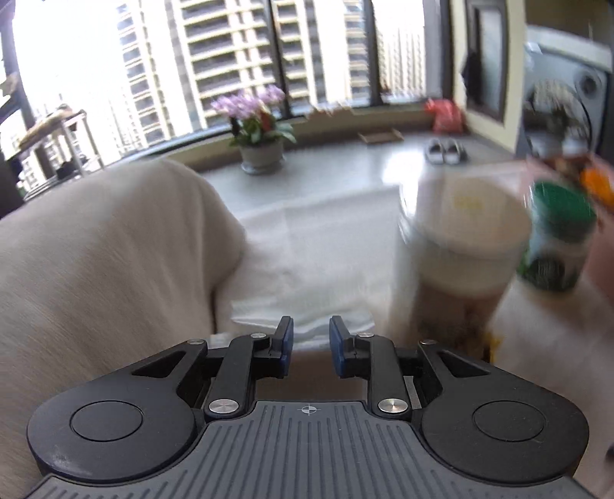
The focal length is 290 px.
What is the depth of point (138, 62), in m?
1.370
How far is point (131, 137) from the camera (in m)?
1.694
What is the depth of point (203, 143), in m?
1.771
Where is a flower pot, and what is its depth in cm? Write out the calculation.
Location: (265, 158)
Opposite edges: (242, 161), (283, 155)
Apparent size = sqrt((283 - 242)**2 + (161 - 155)**2) = 41 px
Real size ~ 25.5 cm
Depth = focal length * real size / apparent size = 290 * 25.5 / 41 = 180.4 cm
